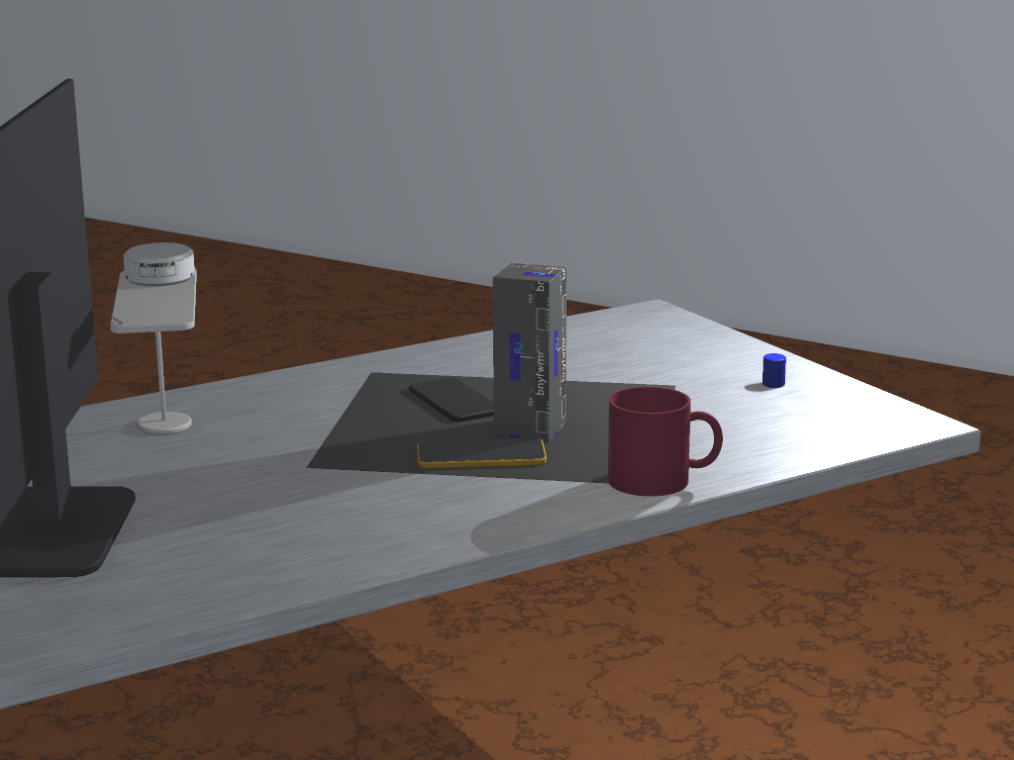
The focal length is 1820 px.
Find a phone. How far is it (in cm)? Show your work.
Pixel: (480, 452)
Edges: (417, 454), (545, 451)
Size in pixels = sqrt((545 - 417)**2 + (454 - 451)**2) = 128 px
Actual size ~ 14.9 cm
Depth = focal length * actual size / size in pixels = 1820 * 14.9 / 128 = 211.9 cm
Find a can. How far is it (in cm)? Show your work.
Pixel: (158, 264)
Edges: (124, 264), (193, 264)
Size in pixels = 193 - 124 = 69 px
Actual size ~ 8.3 cm
Depth = focal length * actual size / size in pixels = 1820 * 8.3 / 69 = 218.9 cm
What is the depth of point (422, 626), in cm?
338.1
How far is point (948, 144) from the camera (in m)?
4.64
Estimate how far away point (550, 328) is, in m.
2.14
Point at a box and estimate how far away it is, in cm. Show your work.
Pixel: (529, 350)
Edges: (529, 264), (529, 436)
Size in pixels = 436 - 264 = 172 px
Actual size ~ 20.6 cm
Depth = focal length * actual size / size in pixels = 1820 * 20.6 / 172 = 218.0 cm
